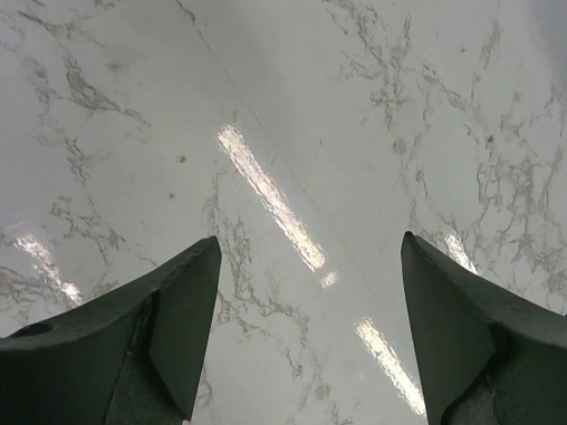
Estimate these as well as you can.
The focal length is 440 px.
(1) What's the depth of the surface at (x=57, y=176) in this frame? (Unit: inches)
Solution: It's 9.5 inches away.
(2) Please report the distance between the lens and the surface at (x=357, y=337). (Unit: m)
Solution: The camera is 0.341 meters from the surface at (x=357, y=337).
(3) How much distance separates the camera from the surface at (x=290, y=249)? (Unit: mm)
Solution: Maybe 304 millimeters.
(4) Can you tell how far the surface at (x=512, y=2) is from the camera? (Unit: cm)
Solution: Roughly 34.6 centimeters.
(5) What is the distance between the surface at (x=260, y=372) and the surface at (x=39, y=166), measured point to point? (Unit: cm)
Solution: I'd say 19.1 centimeters.
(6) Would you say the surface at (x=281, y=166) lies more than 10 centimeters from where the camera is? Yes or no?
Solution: Yes.
